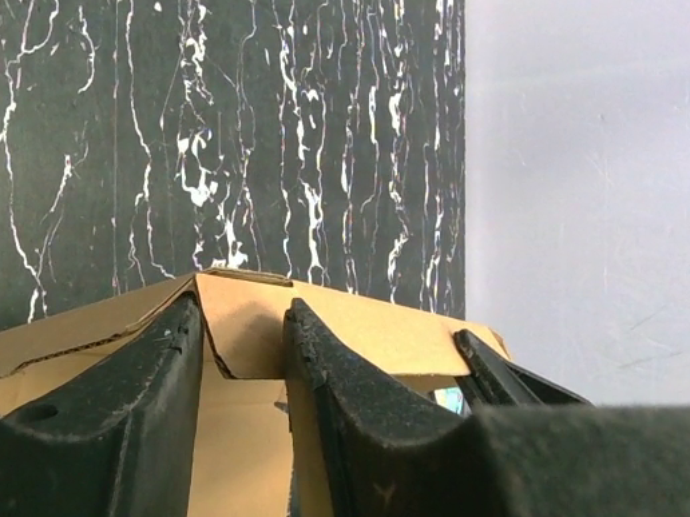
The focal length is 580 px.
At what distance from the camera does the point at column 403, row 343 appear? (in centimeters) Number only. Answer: 21.9
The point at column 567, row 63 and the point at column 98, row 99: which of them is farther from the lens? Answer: point at column 567, row 63
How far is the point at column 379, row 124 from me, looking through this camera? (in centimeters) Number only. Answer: 54.5
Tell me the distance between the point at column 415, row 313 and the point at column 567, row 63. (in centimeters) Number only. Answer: 64.0
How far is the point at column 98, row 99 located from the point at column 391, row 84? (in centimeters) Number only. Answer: 36.4
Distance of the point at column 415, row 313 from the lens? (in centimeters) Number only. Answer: 24.9
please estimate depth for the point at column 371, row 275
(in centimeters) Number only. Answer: 53.4
